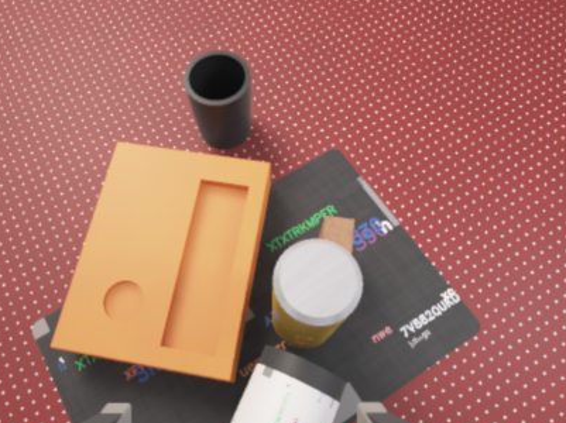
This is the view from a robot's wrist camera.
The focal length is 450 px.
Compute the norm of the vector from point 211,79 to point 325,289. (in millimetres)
~255 millimeters
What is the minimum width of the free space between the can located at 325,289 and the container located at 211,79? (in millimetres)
~152 millimeters
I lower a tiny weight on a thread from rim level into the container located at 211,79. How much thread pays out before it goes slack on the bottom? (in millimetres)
~74 millimeters
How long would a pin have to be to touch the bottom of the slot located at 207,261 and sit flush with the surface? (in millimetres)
~10 millimeters
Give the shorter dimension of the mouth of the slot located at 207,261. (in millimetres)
~43 millimeters
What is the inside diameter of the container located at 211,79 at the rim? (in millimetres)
~50 millimeters
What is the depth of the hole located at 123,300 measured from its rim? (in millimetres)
~6 millimeters
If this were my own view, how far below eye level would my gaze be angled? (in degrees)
~67 degrees
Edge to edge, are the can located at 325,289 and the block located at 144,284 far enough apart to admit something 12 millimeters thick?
yes
